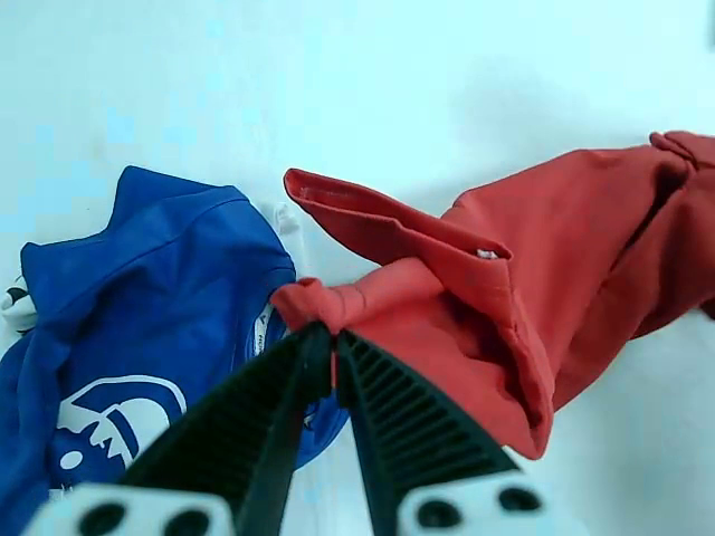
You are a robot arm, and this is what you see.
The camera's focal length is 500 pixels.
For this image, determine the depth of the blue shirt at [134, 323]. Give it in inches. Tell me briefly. The camera is separated from the blue shirt at [134, 323] by 11.6 inches.
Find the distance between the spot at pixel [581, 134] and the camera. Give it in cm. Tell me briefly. Measured from the camera, the spot at pixel [581, 134] is 29.7 centimetres away.
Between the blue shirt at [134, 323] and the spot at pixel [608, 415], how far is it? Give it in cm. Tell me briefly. Straight-line distance, the spot at pixel [608, 415] to the blue shirt at [134, 323]: 27.2 centimetres.
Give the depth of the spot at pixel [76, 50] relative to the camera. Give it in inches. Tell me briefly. The camera is separated from the spot at pixel [76, 50] by 14.2 inches.
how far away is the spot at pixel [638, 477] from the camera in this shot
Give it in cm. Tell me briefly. The z-distance from the camera to the spot at pixel [638, 477] is 27.2 centimetres.
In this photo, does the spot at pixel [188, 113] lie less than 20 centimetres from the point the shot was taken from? No.
